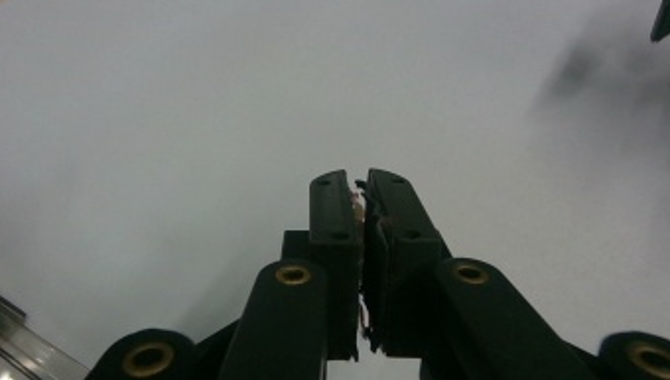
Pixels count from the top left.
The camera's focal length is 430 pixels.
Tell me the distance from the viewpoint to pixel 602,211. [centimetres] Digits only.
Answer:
22.4
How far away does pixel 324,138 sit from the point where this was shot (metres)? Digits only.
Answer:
0.230
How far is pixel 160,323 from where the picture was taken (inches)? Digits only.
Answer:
6.5
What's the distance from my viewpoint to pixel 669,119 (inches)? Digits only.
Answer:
10.7
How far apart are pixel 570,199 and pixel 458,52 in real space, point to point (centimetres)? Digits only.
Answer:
12.2
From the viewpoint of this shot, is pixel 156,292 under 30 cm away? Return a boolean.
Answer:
true
